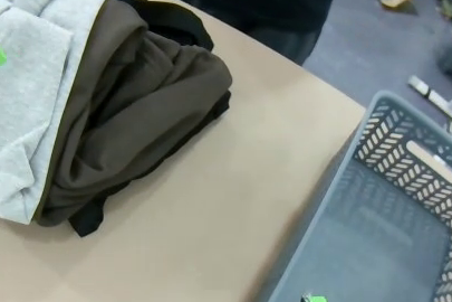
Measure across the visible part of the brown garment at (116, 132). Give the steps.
True size ≈ 19.9 cm
Edges: (67, 218), (170, 40)
Size in pixels = √((170 - 67)² + (218 - 40)²) = 206 px
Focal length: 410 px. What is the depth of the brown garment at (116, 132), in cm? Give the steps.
Distance from the camera = focal length × true size / size in pixels = 410 × 19.9 / 206 = 39.6 cm
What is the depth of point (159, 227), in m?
0.443
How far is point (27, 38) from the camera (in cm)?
29.1
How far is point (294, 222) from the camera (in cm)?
46.8
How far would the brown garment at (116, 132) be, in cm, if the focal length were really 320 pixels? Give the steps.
Distance from the camera = focal length × true size / size in pixels = 320 × 19.9 / 206 = 30.9 cm
